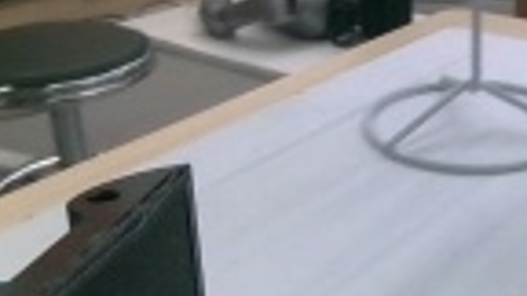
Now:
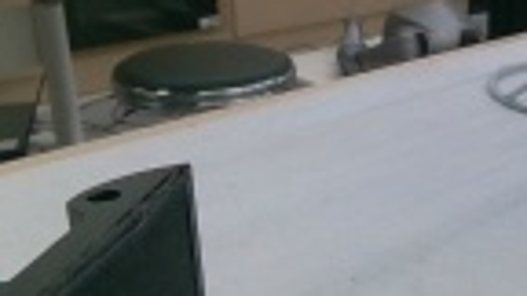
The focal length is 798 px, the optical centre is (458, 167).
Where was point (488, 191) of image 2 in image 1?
[375, 291]
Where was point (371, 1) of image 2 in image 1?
out of view
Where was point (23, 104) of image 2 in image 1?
out of view
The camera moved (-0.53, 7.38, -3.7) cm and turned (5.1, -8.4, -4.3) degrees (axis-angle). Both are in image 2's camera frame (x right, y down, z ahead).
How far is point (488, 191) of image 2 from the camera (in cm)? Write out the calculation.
In image 1: (375, 291)
Lens distortion: small
Corrected for the turn = (375, 291) rotated by (-5.1, 8.4, 4.3) degrees = (480, 362)
Disparity in y = 362 - 191 = 171 px
Pixels from centre = 362 - 167 = 195 px
Depth = (focal length * move down - pixels from centre * move ahead) / disparity = (798 * 7.38 - 195 * (-3.7)) / 171 = (5889.24 - (-721.5)) / 171 = 6610.74 / 171 = 38.7 cm
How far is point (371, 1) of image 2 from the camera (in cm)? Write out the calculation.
In image 1: out of view, so can't triangulate
Estimated depth ~ 335.7 cm
